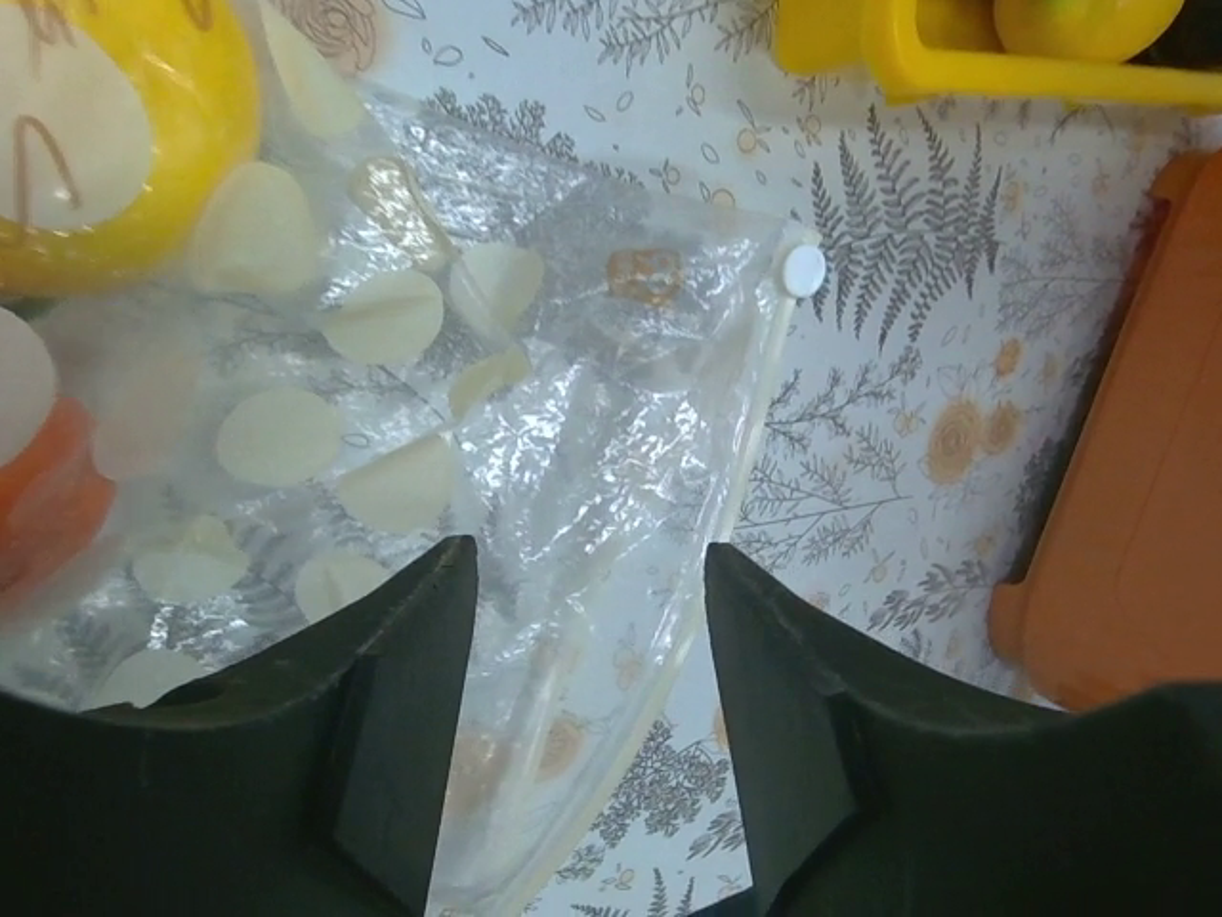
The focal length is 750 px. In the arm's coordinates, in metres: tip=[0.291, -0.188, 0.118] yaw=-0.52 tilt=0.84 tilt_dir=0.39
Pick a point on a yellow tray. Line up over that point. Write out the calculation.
Yellow tray: pixel (825, 37)
Spot straight below the gripper: (410, 457)
Gap right in the picture ≈ 0.133 m
Gap up in the picture ≈ 0.129 m
Picture right, in the arm's axes = (cos(yaw), sin(yaw)) = (cos(-0.52), sin(-0.52)) = (0.868, -0.497)
Picture up, in the arm's axes = (-sin(yaw), cos(yaw)) = (0.497, 0.868)
Move = gap right × picture right + gap up × picture up = 0.133 × (0.868, -0.497) + 0.129 × (0.497, 0.868) = (0.180, 0.046) m
New position = tip + move = (0.291, -0.188) + (0.180, 0.046) = (0.471, -0.142) m
Length of the move = √(0.180² + 0.046²) = 0.186 m
Already lined up (within 0.02 m)? 0.186 ≥ 0.02, so no
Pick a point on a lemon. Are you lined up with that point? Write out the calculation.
Lemon: pixel (1075, 29)
Spot straight below the gripper: (410, 457)
Gap right in the picture ≈ 0.241 m
Gap up in the picture ≈ 0.143 m
Picture right, in the arm's axes = (cos(yaw), sin(yaw)) = (cos(-0.52), sin(-0.52)) = (0.868, -0.497)
Picture up, in the arm's axes = (-sin(yaw), cos(yaw)) = (0.497, 0.868)
Move = gap right × picture right + gap up × picture up = 0.241 × (0.868, -0.497) + 0.143 × (0.497, 0.868) = (0.280, 0.004) m
New position = tip + move = (0.291, -0.188) + (0.280, 0.004) = (0.571, -0.184) m
Length of the move = √(0.280² + 0.004²) = 0.280 m
Lined up (within 0.02 m)? 0.280 ≥ 0.02, so no
